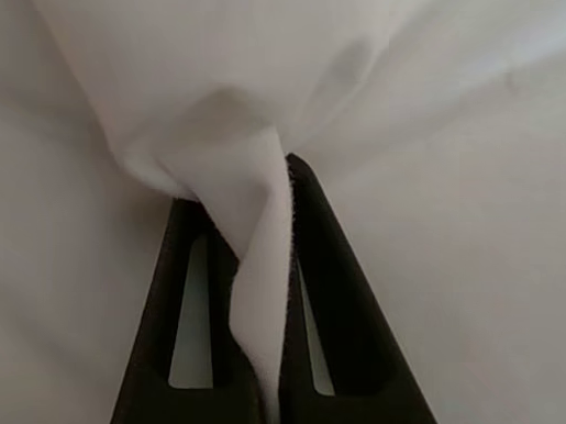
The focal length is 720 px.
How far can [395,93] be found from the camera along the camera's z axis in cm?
14.9

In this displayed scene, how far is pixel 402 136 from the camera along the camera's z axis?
15.2 centimetres

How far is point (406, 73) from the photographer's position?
0.486ft

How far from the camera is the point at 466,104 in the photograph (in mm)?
151

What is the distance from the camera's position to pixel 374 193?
154 mm

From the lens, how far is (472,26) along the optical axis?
0.147m
